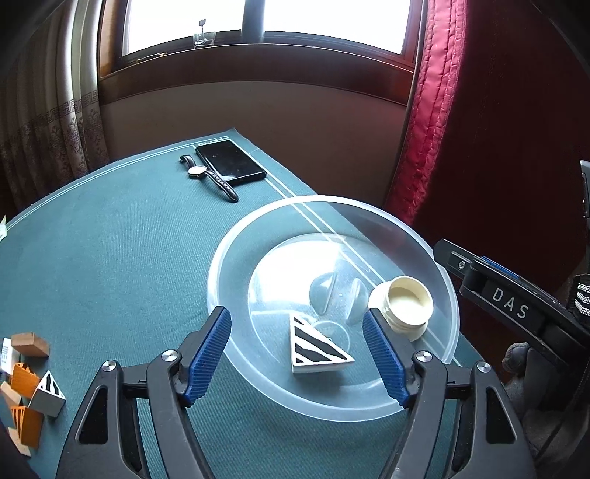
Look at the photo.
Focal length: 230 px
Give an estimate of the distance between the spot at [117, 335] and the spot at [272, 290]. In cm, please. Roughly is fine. Straight line: 15 centimetres.
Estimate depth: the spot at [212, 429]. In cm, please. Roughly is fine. It's roughly 11 centimetres from the lens.
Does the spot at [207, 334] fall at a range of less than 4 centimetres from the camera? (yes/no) no
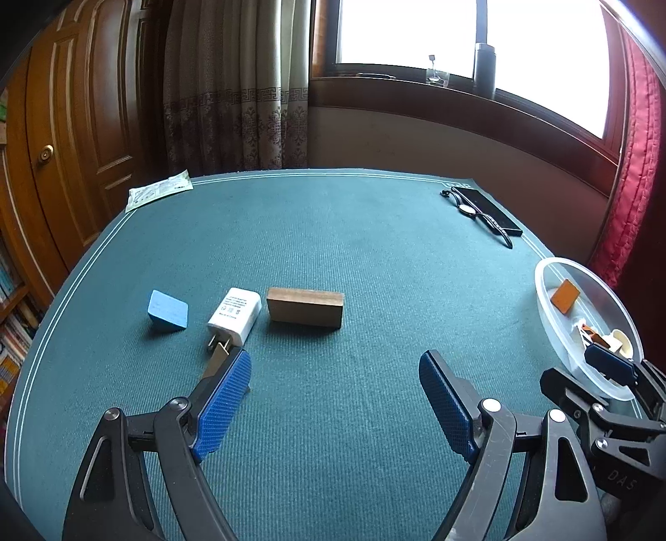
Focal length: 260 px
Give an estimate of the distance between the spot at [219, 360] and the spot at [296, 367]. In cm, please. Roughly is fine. Straight line: 6 centimetres.
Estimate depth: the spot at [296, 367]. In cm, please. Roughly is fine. It's roughly 18 centimetres from the lens.
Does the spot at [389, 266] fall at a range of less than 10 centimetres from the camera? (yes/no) no
